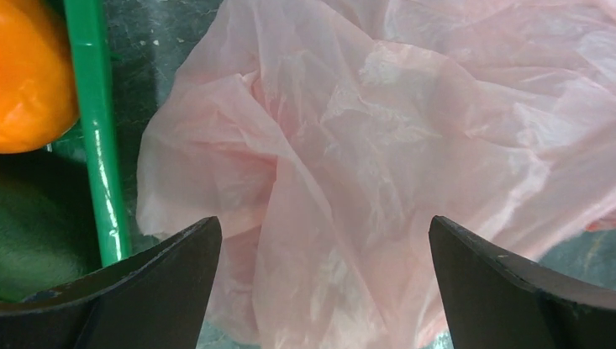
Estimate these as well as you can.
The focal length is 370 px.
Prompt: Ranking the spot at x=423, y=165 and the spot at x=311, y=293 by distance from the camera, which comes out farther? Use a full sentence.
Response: Seen from the camera, of the spot at x=423, y=165 and the spot at x=311, y=293 the further one is the spot at x=423, y=165.

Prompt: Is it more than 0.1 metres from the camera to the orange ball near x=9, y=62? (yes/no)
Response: Yes

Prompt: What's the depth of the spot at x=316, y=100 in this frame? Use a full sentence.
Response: The spot at x=316, y=100 lies at roughly 0.174 metres from the camera.

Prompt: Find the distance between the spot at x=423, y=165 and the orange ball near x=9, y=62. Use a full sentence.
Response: The distance of the spot at x=423, y=165 from the orange ball near x=9, y=62 is about 0.184 metres.

